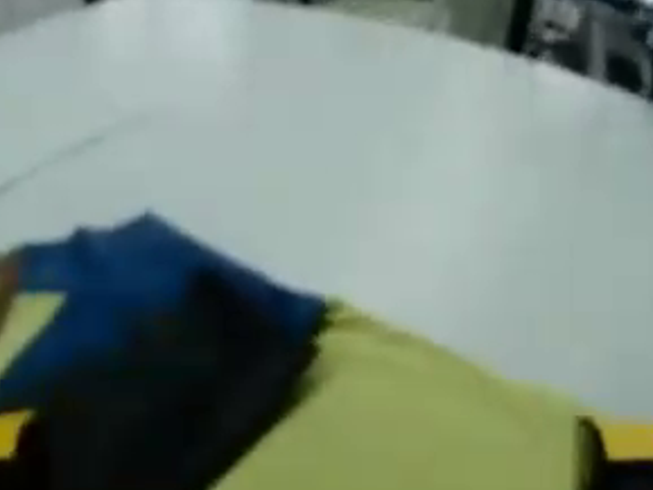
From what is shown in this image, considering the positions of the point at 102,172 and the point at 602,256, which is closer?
the point at 602,256

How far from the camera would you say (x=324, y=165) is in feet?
1.228

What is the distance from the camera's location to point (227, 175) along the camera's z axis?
358 mm

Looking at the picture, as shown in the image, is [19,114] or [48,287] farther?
[19,114]

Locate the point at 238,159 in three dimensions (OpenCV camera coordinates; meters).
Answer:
(-0.070, -0.069, 0.377)

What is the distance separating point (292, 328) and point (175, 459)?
8.7 centimetres

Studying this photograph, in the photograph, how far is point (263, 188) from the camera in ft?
1.140

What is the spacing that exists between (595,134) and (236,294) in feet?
1.365

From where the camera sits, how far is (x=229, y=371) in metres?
0.217

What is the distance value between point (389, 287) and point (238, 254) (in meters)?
0.094

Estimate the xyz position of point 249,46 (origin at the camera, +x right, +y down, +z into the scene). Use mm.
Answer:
(-103, -270, 610)

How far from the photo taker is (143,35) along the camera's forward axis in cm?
66.6

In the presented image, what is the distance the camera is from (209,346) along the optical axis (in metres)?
0.227

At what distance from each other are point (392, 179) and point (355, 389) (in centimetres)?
18.8

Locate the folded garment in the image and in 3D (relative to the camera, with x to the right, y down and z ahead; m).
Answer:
[98, 371], at (-0.111, 0.063, 0.212)

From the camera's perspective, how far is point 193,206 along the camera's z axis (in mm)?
327

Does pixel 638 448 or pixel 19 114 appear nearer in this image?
pixel 638 448

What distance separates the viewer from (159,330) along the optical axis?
23.3 cm
